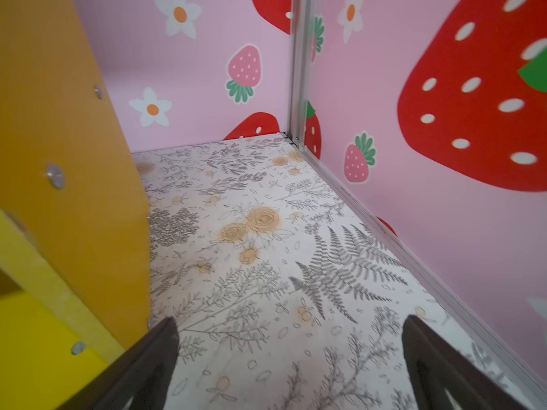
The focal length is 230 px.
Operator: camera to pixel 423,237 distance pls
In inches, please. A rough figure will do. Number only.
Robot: 11
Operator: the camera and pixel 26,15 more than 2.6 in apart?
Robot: yes
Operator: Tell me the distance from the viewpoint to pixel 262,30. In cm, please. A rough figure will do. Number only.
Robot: 41
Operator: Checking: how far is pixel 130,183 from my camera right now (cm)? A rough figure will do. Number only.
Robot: 24
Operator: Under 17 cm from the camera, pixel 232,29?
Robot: no
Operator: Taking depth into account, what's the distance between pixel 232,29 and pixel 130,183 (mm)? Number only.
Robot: 310
